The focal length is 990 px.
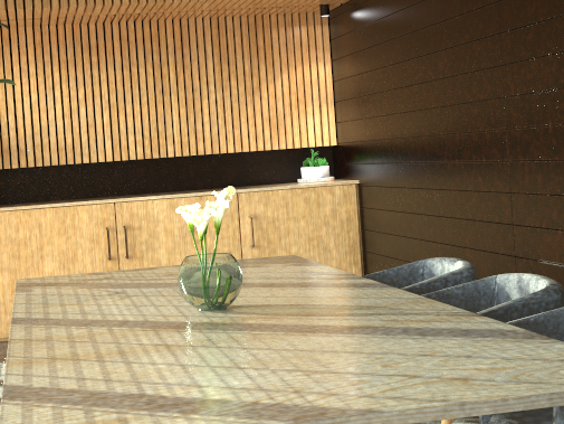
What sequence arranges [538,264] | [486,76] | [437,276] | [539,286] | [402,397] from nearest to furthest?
[402,397]
[539,286]
[437,276]
[538,264]
[486,76]

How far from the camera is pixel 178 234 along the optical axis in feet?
31.7

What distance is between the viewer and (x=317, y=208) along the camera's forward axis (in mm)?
10010

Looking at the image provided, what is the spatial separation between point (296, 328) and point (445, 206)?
443cm

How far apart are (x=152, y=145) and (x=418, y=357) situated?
724 centimetres

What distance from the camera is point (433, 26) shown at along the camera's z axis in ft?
26.2

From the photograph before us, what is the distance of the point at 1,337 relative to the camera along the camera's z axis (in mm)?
9279

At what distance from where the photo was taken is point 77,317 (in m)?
4.47

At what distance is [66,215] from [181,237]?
114 cm

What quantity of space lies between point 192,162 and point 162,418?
7.94 m

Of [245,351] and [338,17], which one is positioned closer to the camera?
[245,351]

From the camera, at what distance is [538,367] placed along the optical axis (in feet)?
9.90

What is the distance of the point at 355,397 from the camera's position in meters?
2.77

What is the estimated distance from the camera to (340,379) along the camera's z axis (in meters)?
2.99

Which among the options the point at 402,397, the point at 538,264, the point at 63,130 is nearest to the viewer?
the point at 402,397

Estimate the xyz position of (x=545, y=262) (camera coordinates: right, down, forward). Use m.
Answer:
(1.70, 0.32, 6.65)

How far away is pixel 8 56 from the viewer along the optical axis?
9.76 metres

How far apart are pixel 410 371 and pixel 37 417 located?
1110 millimetres

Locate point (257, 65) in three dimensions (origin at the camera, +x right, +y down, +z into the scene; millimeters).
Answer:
(-260, -1543, 10406)

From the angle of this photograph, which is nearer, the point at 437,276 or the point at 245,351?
the point at 245,351

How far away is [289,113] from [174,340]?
6945mm

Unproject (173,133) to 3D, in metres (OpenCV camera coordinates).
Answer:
(-1.13, -0.82, 10.26)

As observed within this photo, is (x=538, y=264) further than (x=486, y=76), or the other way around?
(x=486, y=76)
